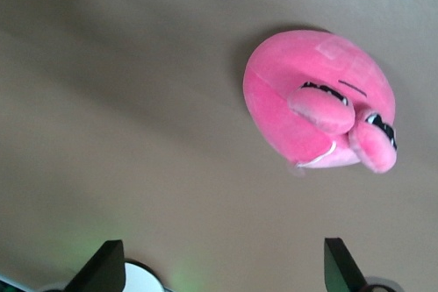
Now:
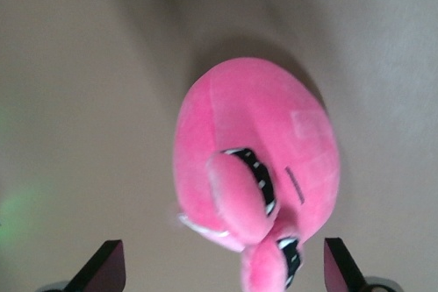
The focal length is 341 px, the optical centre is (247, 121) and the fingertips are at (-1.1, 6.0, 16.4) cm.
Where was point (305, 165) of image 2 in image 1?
[349, 71]
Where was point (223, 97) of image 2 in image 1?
[268, 71]
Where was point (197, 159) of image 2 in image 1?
[281, 118]
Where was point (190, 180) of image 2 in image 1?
[286, 135]
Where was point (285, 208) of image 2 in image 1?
[357, 104]
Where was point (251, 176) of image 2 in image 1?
[320, 90]
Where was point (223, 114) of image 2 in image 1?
[275, 80]
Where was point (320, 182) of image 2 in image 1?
[368, 76]
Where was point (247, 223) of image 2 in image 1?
[337, 113]
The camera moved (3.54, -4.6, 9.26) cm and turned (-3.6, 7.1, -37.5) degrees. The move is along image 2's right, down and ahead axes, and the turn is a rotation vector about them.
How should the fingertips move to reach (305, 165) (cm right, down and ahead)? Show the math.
Match in image 1: (349, 71)
Lens distortion: small
Corrected for the turn = (349, 71) rotated by (3.6, -7.1, 37.5) degrees = (323, 110)
Parallax in y = 110 − 165 = -55 px
Pixels from centre = 110 − 121 = -11 px
Depth = (focal length × move down − pixels from centre × move ahead) ÷ parallax = (341 × (-4.6) − (-11) × 9.26) ÷ (-55) = (-1568.6 − (-101.86)) ÷ (-55) = -1466.74 ÷ (-55) = 26.7 cm
Right of the camera = (x − centre x) × depth ÷ focal length = (305 − 247) × 26.7 ÷ 341 = 4.5 cm
Down from the camera = (y − centre y) × depth ÷ focal length = (165 − 121) × 26.7 ÷ 341 = 3.4 cm
Offset = (right, down, depth) − fingertips = (4.5, 3.4, 26.7) − (-1.1, 6.0, 16.4) = (5.6, -2.6, 10.3) cm
Between the fingers? no
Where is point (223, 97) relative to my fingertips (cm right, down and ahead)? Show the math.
Match in image 1: (268, 71)
Lens distortion: small
Corrected for the turn = (268, 71) rotated by (3.6, -7.1, 37.5) degrees = (262, 61)
Parallax in x = 262 − 223 = 39 px
Pixels from centre = 262 − 247 = 15 px
Depth = (focal length × move right − pixels from centre × move ahead) ÷ parallax = (341 × 3.54 − 15 × 9.26) ÷ 39 = (1207.14 − 138.9) ÷ 39 = 1068.24 ÷ 39 = 27.4 cm
Right of the camera = (x − centre x) × depth ÷ focal length = (223 − 247) × 27.4 ÷ 341 = -1.9 cm
Down from the camera = (y − centre y) × depth ÷ focal length = (97 − 121) × 27.4 ÷ 341 = -1.9 cm
Offset = (right, down, depth) − fingertips = (-1.9, -1.9, 27.4) − (-1.1, 6.0, 16.4) = (-0.8, -7.9, 11.0) cm
Between the fingers? no
